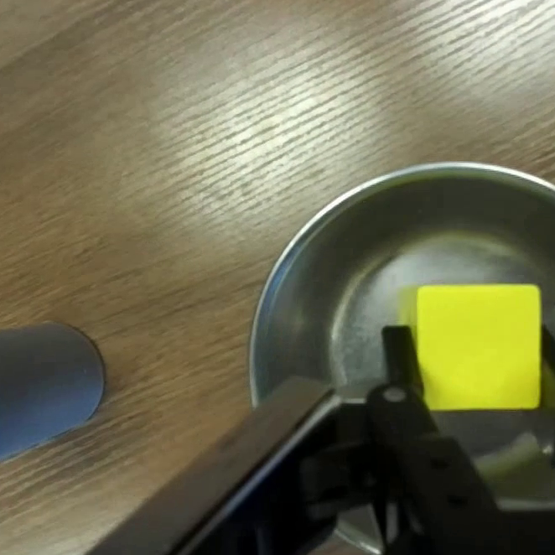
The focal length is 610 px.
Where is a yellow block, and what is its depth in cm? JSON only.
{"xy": [478, 334], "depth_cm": 15.7}
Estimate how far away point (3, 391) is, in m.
0.20
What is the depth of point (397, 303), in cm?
22.9
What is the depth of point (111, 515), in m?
0.26
